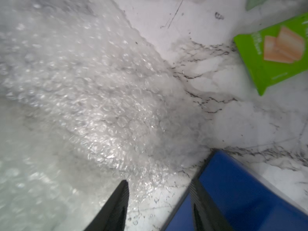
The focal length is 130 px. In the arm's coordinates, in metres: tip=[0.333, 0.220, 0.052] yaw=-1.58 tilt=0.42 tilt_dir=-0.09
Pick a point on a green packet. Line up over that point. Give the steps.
Green packet: pixel (288, 46)
Spot straight below the gripper: (157, 165)
Offset right in the image ≈ 0.112 m
Offset up in the image ≈ 0.104 m
Image right, in the arm's axes = (cos(yaw), sin(yaw)) = (cos(-1.58), sin(-1.58)) = (-0.009, -1.000)
Image up, in the arm's axes = (-sin(yaw), cos(yaw)) = (1.000, -0.009)
Move = offset right × image right + offset up × image up = 0.112 × (-0.009, -1.000) + 0.104 × (1.000, -0.009) = (0.103, -0.113) m
Target = tip + move = (0.333, 0.220) + (0.103, -0.113) = (0.436, 0.107) m
Distance to move = √(0.103² + (-0.113)²) = 0.153 m
Already lined up (within 0.02 m)? 0.153 ≥ 0.02, so no
